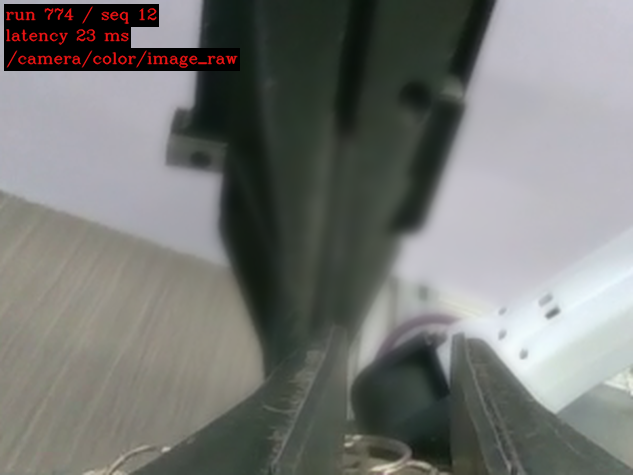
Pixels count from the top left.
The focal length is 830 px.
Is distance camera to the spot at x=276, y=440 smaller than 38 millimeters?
Nope
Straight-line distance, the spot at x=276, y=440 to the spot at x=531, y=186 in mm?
Looks like 669 millimeters.
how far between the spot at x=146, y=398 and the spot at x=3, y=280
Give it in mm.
That's roughly 145 millimeters.
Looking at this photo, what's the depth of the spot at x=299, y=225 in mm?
That's 191 millimeters.
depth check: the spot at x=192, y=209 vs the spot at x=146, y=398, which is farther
The spot at x=192, y=209 is further.
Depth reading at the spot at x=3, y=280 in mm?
It's 625 millimeters away.
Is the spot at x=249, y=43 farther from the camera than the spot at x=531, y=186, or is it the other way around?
The spot at x=531, y=186 is farther.
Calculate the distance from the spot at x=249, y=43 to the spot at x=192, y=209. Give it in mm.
Straight line: 581 millimeters.
